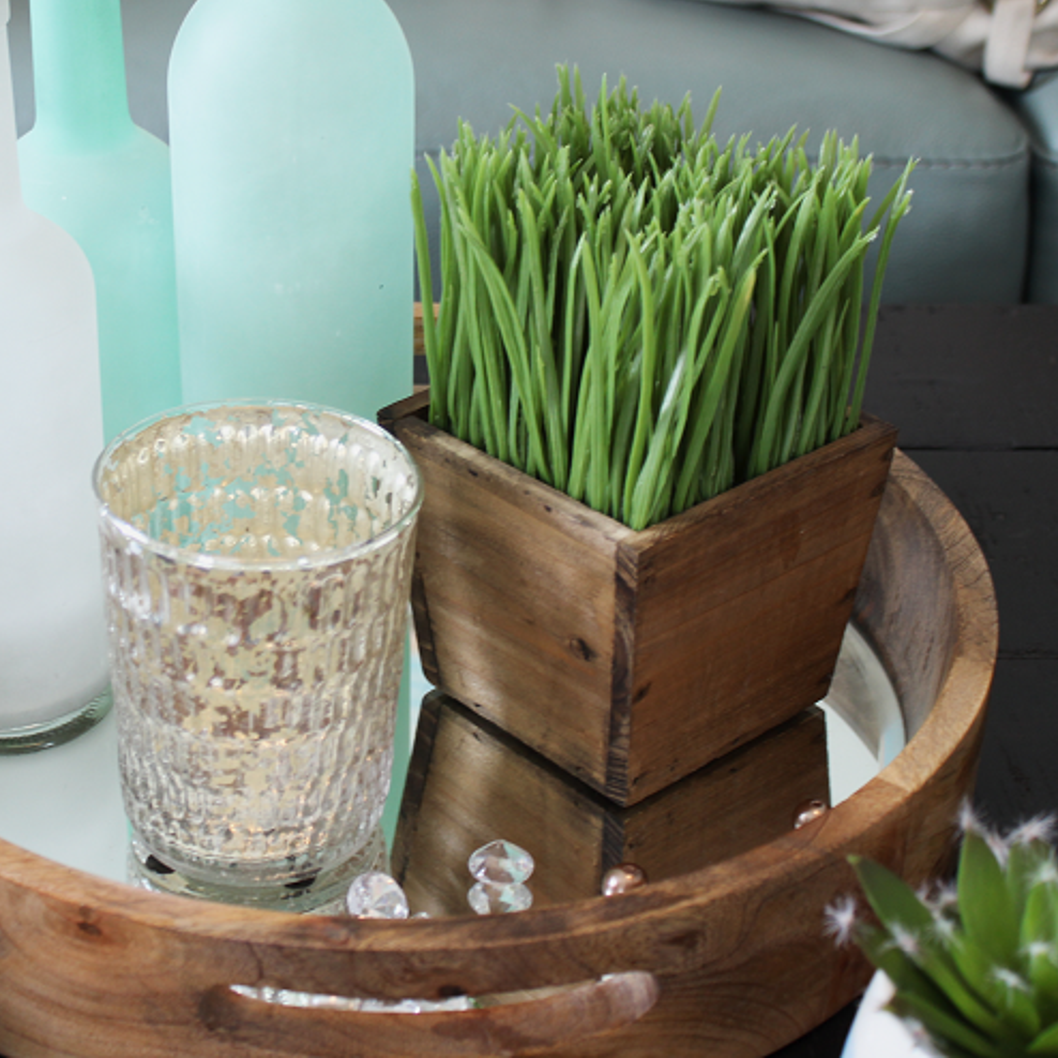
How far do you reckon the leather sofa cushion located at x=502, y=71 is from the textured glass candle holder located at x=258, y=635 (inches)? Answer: Around 34 inches.
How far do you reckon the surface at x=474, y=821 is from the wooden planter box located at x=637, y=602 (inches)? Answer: Around 4 inches.
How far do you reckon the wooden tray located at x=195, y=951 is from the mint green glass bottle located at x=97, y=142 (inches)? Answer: Around 11 inches.
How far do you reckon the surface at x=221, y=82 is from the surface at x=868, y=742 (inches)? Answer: Around 12 inches.
